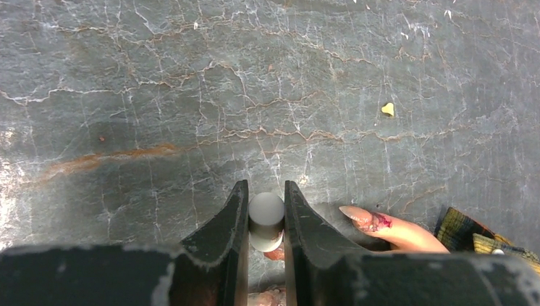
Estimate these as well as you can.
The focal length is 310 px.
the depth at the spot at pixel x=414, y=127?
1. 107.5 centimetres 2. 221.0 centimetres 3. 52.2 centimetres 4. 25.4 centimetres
4
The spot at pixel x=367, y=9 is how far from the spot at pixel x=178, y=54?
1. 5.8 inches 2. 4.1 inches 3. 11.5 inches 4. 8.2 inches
1
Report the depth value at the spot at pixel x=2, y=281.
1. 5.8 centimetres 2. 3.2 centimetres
2
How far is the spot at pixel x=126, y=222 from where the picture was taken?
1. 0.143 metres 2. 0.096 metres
1
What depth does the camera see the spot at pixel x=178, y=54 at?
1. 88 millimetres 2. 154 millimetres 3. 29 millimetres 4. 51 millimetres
2
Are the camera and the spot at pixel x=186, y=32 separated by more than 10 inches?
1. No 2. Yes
1
